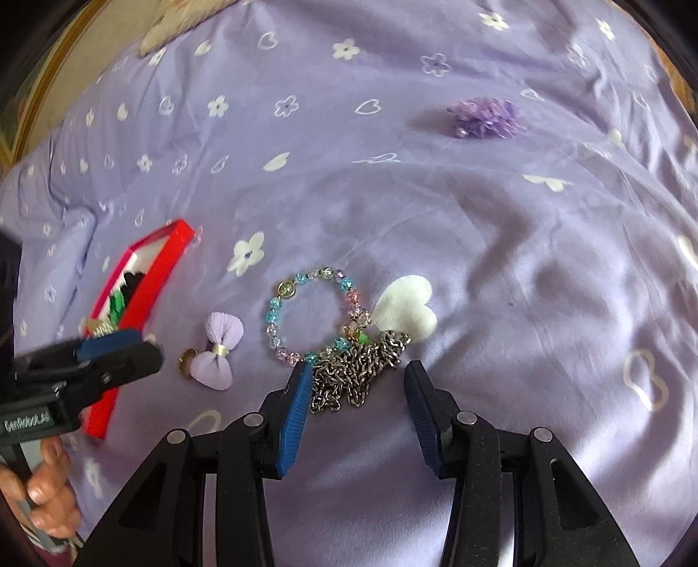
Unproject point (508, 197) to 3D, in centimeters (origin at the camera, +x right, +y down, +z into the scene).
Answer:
(9.8, -6.3, 14.1)

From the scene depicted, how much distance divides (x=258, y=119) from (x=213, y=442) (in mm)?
463

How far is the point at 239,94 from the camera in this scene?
339mm

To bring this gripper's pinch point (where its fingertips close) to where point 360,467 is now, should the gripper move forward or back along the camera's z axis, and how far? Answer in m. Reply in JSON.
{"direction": "back", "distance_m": 0.036}

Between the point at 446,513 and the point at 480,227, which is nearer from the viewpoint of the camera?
the point at 446,513

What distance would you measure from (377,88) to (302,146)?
0.16 m

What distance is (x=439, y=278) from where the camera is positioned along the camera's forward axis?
0.14 metres

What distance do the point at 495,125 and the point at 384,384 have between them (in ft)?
0.81

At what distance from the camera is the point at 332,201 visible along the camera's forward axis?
0.20 metres

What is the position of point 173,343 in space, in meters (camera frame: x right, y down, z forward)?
(-0.151, 0.039, 0.187)

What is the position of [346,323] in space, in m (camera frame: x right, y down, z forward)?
(-0.004, 0.014, 0.144)

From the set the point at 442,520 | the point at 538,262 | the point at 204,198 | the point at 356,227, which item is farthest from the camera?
the point at 204,198

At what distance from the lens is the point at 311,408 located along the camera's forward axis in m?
0.12

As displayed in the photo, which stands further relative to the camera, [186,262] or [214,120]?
[214,120]

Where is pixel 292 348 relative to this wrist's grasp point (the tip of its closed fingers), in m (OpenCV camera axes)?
(-0.035, -0.008, 0.018)

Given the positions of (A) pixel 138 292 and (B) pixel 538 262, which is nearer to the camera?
(B) pixel 538 262

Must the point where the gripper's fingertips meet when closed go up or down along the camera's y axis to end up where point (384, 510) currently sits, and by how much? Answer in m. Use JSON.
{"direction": "down", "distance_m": 0.042}

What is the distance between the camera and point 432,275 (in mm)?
141

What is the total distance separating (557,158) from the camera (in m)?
0.17

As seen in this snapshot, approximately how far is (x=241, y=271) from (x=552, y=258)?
0.710 feet

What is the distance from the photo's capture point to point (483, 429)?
68 millimetres

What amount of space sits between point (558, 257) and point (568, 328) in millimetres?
42

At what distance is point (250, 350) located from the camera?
156 mm

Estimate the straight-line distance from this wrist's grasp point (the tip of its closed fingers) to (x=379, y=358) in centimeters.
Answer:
1.4

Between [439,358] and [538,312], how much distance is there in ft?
0.18

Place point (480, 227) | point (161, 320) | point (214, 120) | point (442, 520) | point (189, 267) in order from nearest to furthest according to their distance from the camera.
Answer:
point (442, 520) → point (480, 227) → point (161, 320) → point (189, 267) → point (214, 120)

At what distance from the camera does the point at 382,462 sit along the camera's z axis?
91 mm
